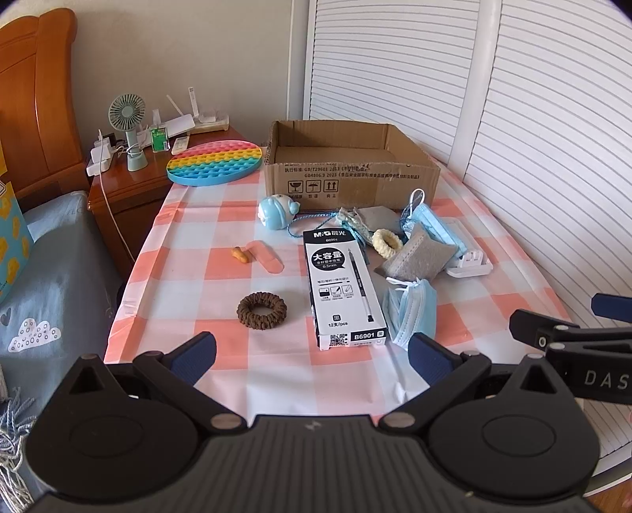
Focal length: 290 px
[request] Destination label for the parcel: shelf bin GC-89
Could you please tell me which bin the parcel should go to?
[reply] Bin GC-89
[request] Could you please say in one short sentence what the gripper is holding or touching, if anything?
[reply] The gripper doesn't appear to be holding anything.
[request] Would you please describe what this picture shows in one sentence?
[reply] A black robotic gripper faces a table with a checked cover holding a cardboard box, face masks, a scrunchie and other small items, with a bed and a wooden nightstand to the left and white slatted doors to the right.
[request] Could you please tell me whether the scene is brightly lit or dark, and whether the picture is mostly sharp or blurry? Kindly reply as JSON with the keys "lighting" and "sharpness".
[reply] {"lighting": "bright", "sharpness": "mostly sharp"}
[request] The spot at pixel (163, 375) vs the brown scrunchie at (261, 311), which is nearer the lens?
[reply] The spot at pixel (163, 375), by the look of it.
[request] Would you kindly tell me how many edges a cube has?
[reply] Twelve edges
